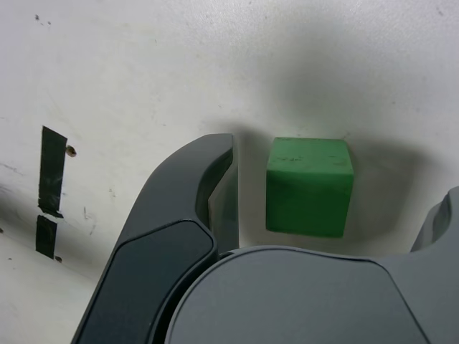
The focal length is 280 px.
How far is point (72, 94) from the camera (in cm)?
18.3
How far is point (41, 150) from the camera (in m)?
0.212
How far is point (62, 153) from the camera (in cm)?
20.9
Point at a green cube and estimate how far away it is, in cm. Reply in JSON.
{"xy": [310, 186], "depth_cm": 11.7}
